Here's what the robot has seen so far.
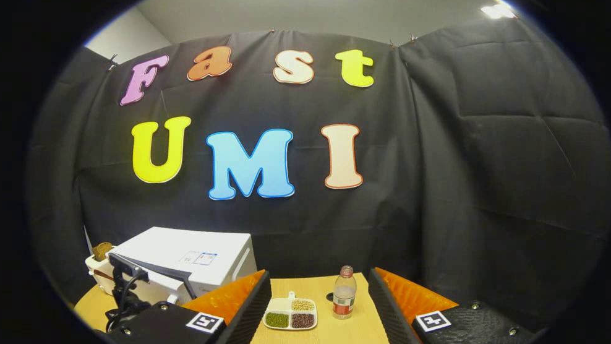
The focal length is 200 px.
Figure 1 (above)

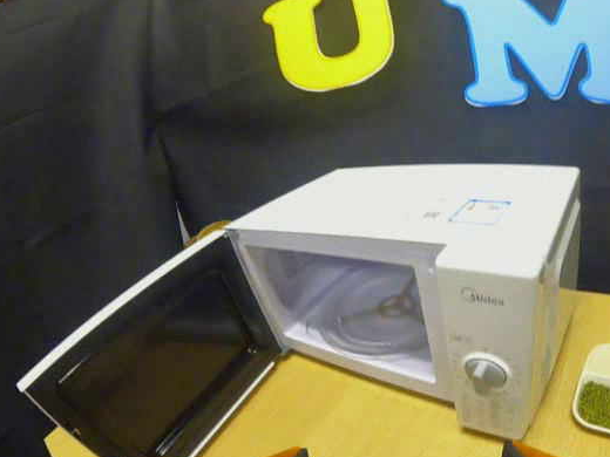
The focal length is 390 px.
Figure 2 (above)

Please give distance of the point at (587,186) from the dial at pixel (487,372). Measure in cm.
Approx. 44.6 cm
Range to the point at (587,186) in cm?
Approx. 49.0 cm
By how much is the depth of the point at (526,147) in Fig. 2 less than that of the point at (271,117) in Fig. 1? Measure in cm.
20.4 cm
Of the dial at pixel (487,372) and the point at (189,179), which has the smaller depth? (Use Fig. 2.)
The dial at pixel (487,372)
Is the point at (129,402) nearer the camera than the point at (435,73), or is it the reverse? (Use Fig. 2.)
The point at (129,402)
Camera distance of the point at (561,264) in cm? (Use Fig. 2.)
Approx. 28.2 cm
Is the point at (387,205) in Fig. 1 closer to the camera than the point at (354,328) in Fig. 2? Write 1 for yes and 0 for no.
0
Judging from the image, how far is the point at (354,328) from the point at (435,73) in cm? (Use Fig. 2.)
Approx. 50.9 cm
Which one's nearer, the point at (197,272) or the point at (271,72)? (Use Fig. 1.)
The point at (197,272)
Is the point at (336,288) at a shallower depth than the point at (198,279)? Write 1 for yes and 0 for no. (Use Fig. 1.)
0
